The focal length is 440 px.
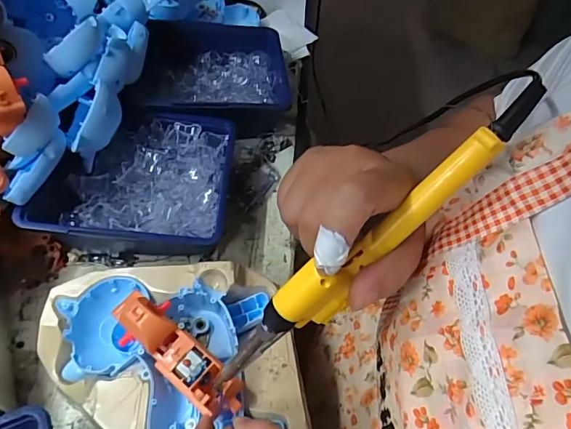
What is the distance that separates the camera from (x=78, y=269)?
407 mm

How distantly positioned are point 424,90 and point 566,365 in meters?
1.585

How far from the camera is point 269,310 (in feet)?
0.816

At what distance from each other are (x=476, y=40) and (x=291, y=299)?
1.673m

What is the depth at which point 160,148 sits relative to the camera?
1.392 feet

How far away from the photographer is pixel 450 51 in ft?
5.210

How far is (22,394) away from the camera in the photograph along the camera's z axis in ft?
1.124

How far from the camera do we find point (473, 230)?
24.0 cm

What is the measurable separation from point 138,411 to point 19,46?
31.6 centimetres

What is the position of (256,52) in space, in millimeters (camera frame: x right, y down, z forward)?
(-34, -192, 517)

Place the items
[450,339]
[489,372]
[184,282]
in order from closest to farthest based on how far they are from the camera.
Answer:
[489,372] → [450,339] → [184,282]

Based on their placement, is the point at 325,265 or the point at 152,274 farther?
the point at 152,274

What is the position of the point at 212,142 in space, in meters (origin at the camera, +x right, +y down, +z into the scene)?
(-0.072, -0.070, 0.428)

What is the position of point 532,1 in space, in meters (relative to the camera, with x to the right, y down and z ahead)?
(0.880, -0.761, 1.554)

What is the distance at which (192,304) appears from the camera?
34.4cm

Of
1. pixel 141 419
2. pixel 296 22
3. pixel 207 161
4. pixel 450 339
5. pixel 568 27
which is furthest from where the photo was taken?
pixel 568 27

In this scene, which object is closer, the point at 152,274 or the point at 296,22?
the point at 152,274

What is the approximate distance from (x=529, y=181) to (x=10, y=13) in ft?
1.515

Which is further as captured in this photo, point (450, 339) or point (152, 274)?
point (152, 274)

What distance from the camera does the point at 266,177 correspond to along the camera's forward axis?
18.18 inches

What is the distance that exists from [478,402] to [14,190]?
0.345 m

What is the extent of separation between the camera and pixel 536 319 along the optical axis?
0.637 feet

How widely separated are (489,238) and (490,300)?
33 millimetres
